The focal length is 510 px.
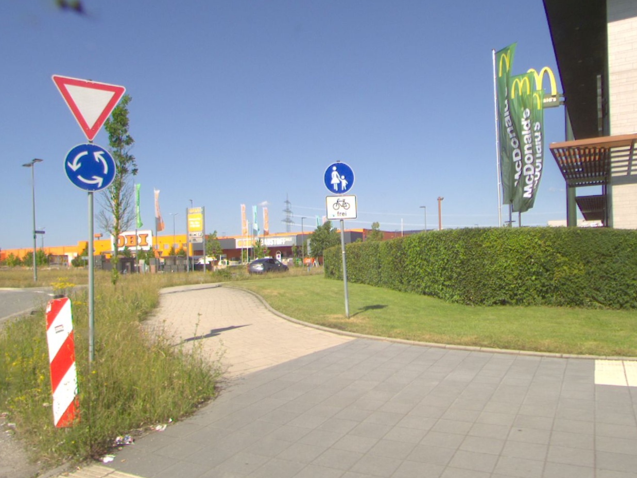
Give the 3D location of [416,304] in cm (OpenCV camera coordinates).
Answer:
(238, 151, 1209)

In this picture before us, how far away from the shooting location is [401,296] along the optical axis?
13662 millimetres

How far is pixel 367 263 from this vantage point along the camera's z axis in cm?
1892

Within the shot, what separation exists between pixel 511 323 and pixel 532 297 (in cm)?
221

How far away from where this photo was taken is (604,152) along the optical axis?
592 inches

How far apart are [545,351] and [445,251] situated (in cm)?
581

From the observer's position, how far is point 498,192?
75.3ft

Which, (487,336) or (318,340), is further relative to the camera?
(318,340)

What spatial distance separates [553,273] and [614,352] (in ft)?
13.7

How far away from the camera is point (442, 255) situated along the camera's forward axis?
40.1 ft

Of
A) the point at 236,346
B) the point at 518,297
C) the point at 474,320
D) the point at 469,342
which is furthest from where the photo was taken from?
the point at 518,297

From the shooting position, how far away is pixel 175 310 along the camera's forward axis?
12.8m

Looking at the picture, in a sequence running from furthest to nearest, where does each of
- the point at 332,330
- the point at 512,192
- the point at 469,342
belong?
the point at 512,192
the point at 332,330
the point at 469,342

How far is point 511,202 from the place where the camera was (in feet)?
73.9

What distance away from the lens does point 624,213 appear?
14278 millimetres

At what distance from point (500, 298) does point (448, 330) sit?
129 inches

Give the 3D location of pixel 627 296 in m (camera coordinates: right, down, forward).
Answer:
(5.91, 1.05, 9.32)

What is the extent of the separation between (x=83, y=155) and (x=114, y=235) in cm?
1096

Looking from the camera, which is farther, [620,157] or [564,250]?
[620,157]

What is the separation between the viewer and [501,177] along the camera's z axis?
75.3 ft

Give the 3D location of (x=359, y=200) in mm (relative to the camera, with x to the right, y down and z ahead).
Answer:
(787, -696, 9601)

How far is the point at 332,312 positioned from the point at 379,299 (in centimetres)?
313

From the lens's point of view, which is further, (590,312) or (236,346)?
(590,312)
